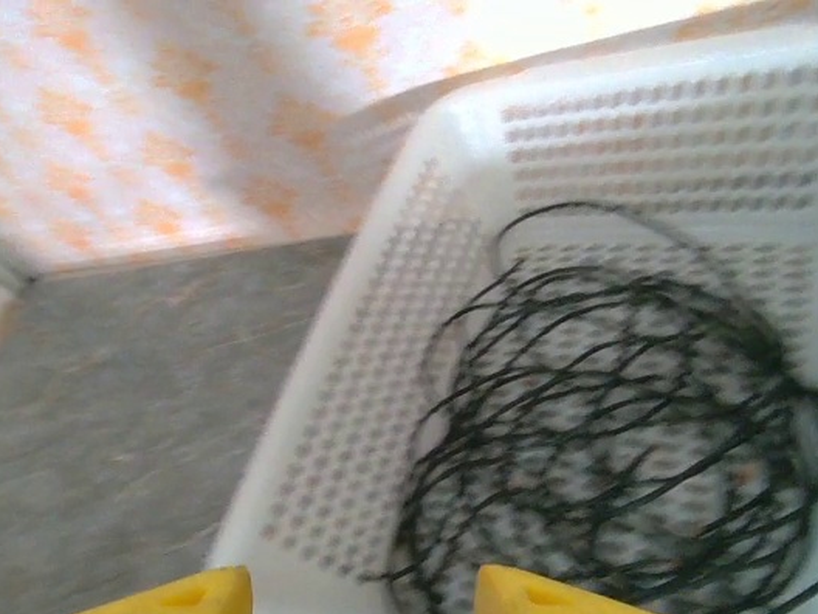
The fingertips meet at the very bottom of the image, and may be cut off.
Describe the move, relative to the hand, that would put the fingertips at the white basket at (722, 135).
right 19.7 centimetres, up 4.3 centimetres and forward 28.2 centimetres
